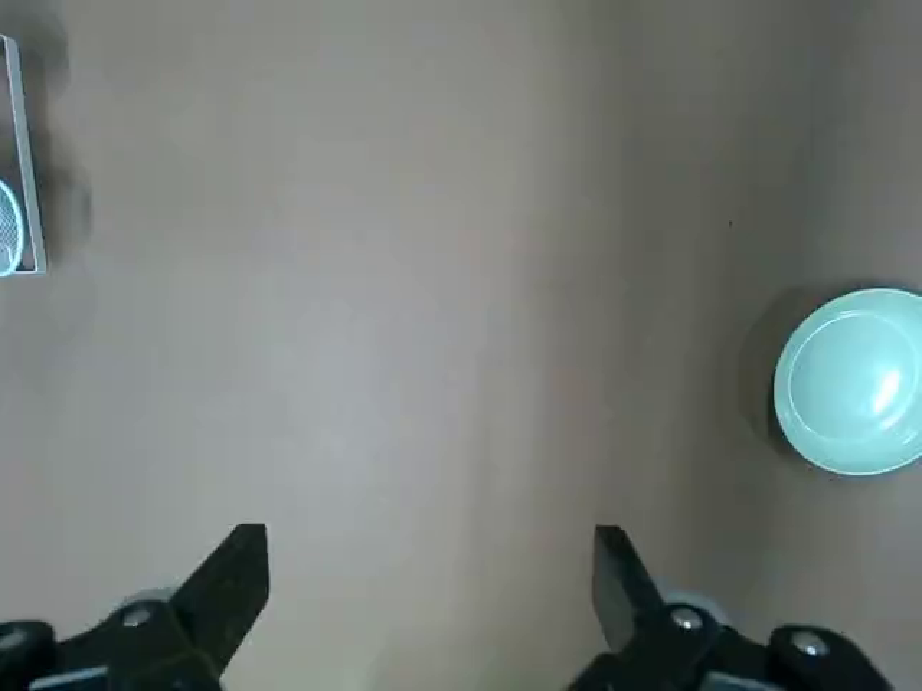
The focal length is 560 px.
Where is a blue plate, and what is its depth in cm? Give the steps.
Position in the image: (850, 366)
Edge pixels: (847, 294), (847, 474)
Apparent size = 474 - 294 = 180 px
Real size ≈ 19.0 cm
Depth = focal length · real size / apparent size = 560 · 19.0 / 180 = 59.1 cm
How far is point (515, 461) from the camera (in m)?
0.616
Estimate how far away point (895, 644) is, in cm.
65.0
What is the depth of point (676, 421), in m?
0.609
